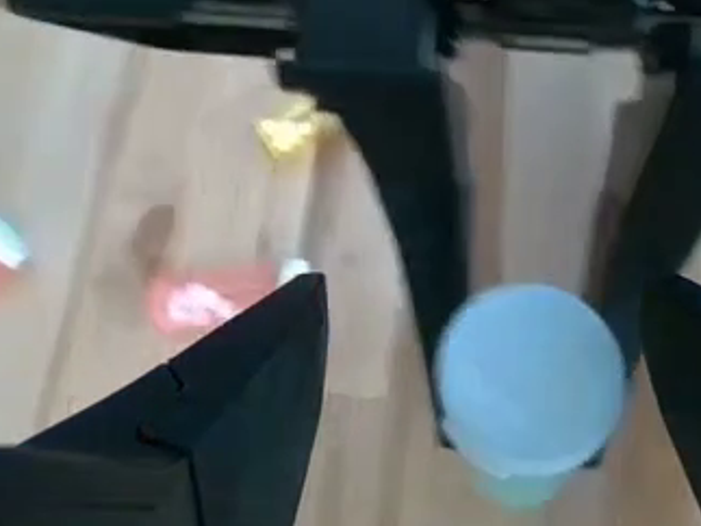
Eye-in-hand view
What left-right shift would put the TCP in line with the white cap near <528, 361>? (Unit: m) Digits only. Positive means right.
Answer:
0.004
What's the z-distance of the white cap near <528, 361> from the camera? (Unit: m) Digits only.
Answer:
0.107
